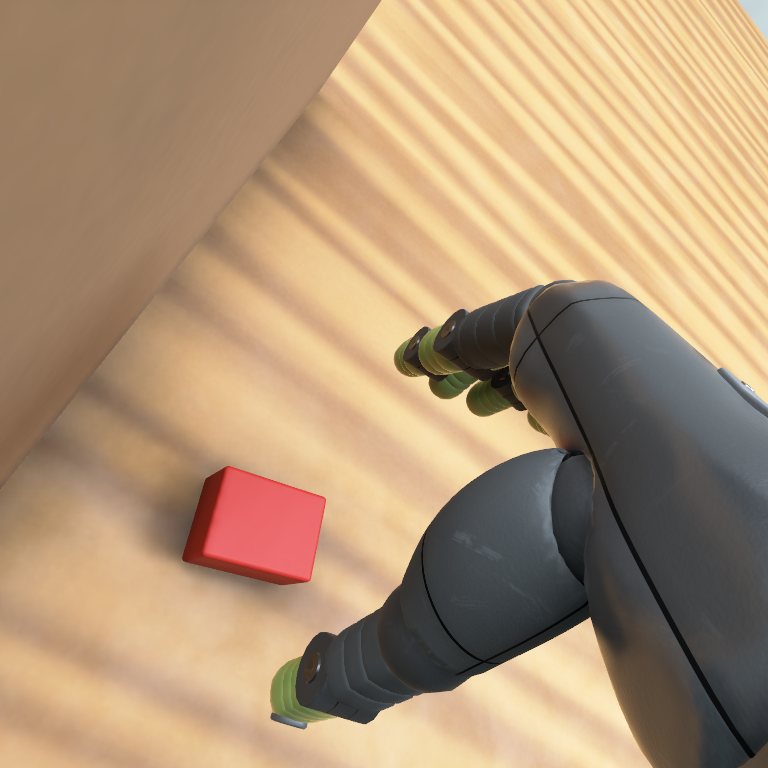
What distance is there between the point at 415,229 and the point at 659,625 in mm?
383

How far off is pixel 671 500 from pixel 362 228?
1.135ft

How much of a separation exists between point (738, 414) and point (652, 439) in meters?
0.014

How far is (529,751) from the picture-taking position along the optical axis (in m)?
0.341

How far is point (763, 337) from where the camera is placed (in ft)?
2.357

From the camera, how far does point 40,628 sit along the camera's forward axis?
0.232 metres

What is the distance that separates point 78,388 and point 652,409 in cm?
23.4

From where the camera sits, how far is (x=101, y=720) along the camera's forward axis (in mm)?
234

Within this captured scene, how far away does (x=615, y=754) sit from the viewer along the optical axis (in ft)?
1.237

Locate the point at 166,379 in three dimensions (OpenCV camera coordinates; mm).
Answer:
(-106, -2, 291)

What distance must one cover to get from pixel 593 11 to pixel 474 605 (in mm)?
849

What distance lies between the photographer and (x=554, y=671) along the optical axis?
0.371 meters

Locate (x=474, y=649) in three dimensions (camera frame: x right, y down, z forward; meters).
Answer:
(0.016, 0.047, 0.106)

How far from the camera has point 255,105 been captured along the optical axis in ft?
0.502

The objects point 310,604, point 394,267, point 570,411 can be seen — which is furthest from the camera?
point 394,267

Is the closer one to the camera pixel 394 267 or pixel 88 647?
pixel 88 647

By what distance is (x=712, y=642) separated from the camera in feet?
0.218

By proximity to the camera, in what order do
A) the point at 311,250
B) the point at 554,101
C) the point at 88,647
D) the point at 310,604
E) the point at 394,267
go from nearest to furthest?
1. the point at 88,647
2. the point at 310,604
3. the point at 311,250
4. the point at 394,267
5. the point at 554,101

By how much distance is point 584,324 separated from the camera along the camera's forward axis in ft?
0.379

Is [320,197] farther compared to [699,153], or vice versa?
[699,153]

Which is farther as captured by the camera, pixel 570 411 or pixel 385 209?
pixel 385 209

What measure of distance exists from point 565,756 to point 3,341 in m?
0.390

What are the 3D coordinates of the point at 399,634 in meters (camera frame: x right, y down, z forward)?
(0.003, 0.049, 0.116)
